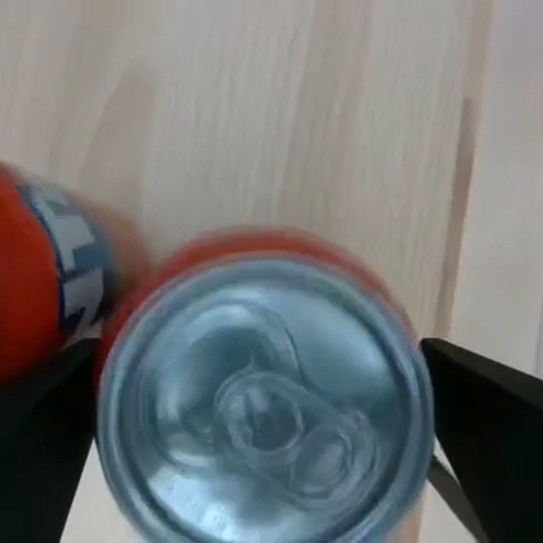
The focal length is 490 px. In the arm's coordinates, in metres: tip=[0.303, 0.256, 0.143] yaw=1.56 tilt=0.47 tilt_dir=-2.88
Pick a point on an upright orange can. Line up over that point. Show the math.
Upright orange can: at (261, 400)
Spot straight below the gripper: (262, 361)
Gap right in the image ≈ 0.002 m
Gap up in the image ≈ -0.004 m
Image right, in the arm's axes = (cos(yaw), sin(yaw)) = (cos(1.56), sin(1.56)) = (0.011, 1.000)
Image up, in the arm's axes = (-sin(yaw), cos(yaw)) = (-1.000, 0.011)
Move = gap right × image right + gap up × image up = 0.002 × (0.011, 1.000) + (-0.004) × (-1.000, 0.011) = (0.004, 0.002) m
Target = tip + move = (0.303, 0.256) + (0.004, 0.002) = (0.307, 0.258) m
Distance to move = √(0.004² + 0.002²) = 0.004 m
Already lined up (within 0.02 m)? 0.004 < 0.02, so yes
